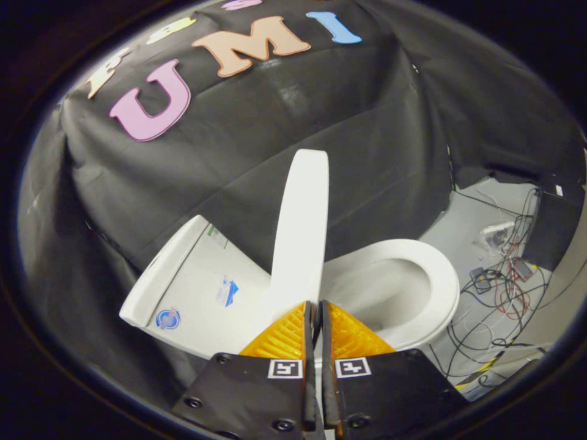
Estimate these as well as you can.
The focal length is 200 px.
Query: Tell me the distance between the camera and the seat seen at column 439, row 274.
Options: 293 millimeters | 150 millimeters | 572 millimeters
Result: 293 millimeters
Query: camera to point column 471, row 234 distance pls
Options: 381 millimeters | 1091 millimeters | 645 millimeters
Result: 645 millimeters
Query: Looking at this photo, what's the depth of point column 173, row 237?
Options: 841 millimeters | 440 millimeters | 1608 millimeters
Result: 440 millimeters
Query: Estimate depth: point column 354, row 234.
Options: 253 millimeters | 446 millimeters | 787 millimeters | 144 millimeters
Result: 787 millimeters
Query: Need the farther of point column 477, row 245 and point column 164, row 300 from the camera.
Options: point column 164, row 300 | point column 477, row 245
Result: point column 477, row 245
